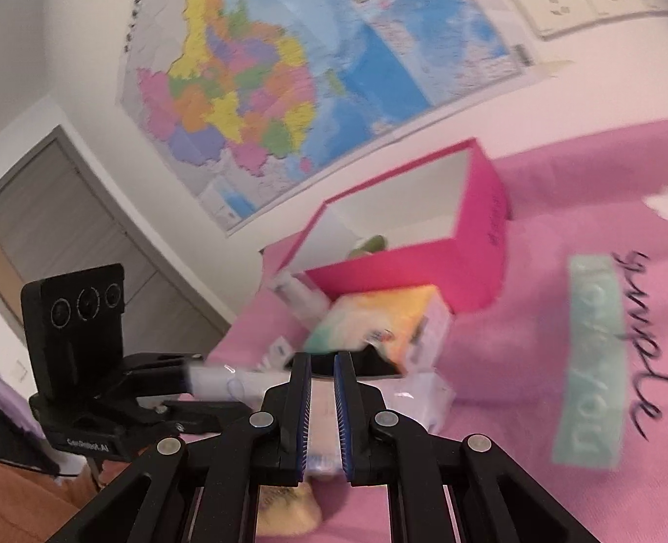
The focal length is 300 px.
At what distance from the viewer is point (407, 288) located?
274 millimetres

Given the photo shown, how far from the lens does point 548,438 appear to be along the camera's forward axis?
0.133 metres

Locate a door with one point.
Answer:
(52, 224)

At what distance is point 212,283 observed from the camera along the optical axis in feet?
4.826

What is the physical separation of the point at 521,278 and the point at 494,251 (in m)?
0.037

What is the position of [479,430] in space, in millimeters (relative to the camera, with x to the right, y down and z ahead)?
(104, 111, 174)

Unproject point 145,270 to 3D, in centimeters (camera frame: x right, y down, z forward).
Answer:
(-98.9, -1.0, 136.3)

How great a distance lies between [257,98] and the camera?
46.6cm

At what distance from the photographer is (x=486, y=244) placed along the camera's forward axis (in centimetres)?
24.7

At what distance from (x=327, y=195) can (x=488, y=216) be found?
363mm

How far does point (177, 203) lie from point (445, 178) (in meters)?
0.974

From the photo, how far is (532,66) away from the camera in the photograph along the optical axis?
0.216 metres

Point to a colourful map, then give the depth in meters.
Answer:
(271, 63), 0.393 meters

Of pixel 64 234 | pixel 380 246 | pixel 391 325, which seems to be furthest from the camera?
pixel 64 234

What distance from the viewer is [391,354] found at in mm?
220

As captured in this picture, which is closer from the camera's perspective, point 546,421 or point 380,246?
point 546,421

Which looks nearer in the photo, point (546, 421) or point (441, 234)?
point (546, 421)

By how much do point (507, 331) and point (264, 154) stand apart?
0.537 metres

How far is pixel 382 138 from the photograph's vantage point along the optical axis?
414mm
